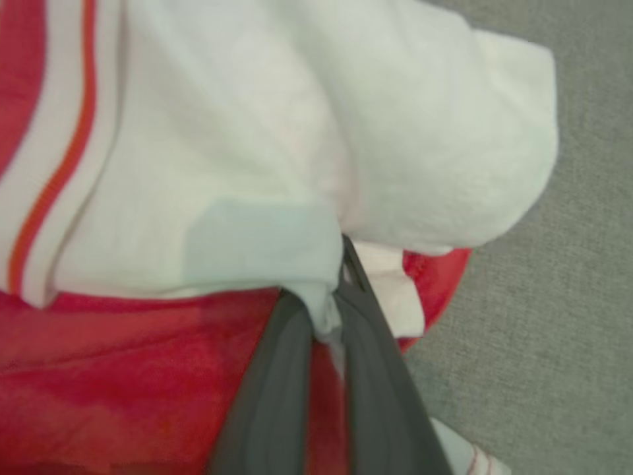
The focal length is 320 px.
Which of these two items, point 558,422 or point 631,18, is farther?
point 631,18

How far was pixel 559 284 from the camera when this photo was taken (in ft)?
0.40

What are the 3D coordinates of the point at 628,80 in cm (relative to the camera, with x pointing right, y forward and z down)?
(14.7, 14.3, -7.4)

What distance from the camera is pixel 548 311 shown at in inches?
4.71

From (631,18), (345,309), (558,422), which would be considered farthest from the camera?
(631,18)

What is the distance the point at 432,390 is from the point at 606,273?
87 mm

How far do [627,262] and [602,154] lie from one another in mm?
46

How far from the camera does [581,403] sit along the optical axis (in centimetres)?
11.9

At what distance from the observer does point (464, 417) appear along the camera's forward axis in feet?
0.36

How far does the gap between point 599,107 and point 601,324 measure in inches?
3.69

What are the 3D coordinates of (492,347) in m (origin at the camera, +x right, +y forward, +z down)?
(0.063, 0.115, 0.039)

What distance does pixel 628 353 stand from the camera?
0.406ft

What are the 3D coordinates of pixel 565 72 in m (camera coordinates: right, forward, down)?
(0.109, 0.135, -0.072)

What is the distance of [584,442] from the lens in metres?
0.12

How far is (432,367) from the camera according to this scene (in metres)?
0.11

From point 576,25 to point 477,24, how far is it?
5.7 cm

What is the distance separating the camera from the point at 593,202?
12.9 centimetres

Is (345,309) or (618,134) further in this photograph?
(618,134)

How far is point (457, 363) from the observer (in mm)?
112

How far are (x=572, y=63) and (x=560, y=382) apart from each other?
0.444 ft

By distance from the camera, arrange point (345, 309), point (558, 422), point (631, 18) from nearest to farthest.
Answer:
1. point (345, 309)
2. point (558, 422)
3. point (631, 18)

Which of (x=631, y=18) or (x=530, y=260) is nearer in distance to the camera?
(x=530, y=260)
